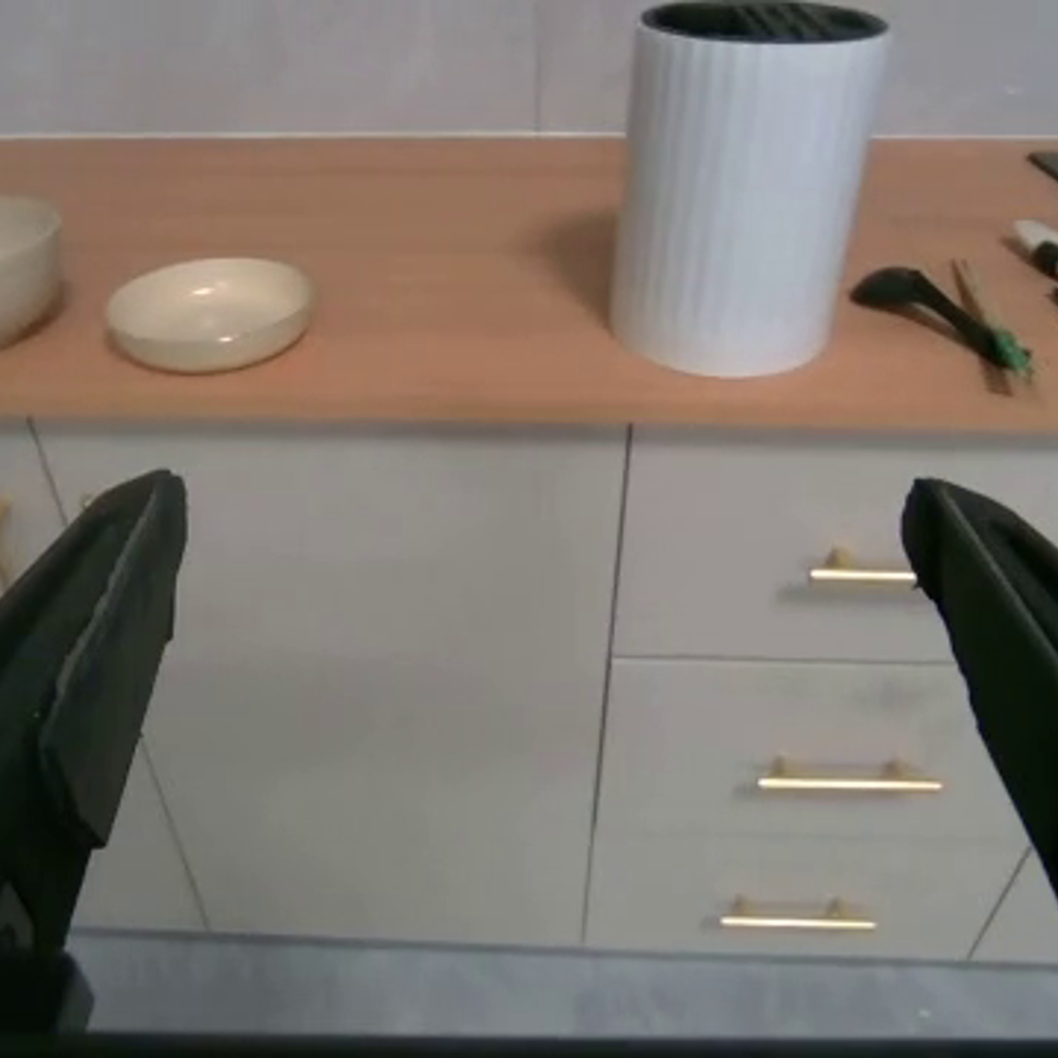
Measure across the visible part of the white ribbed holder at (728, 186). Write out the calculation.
Physical size: about 11.7 cm
Edge pixels: (627, 177), (856, 198)
Size in the image = sqrt((856 - 627)^2 + (198 - 177)^2) = 230 px
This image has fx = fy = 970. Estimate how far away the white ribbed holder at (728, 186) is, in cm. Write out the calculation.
Distance = focal length * physical size / size in the image = 970 * 11.7 / 230 = 49.3 cm
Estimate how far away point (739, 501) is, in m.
0.569
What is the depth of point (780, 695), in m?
0.668
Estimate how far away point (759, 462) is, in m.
0.552
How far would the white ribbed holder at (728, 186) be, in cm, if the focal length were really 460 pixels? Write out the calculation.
Distance = focal length * physical size / size in the image = 460 * 11.7 / 230 = 23.4 cm
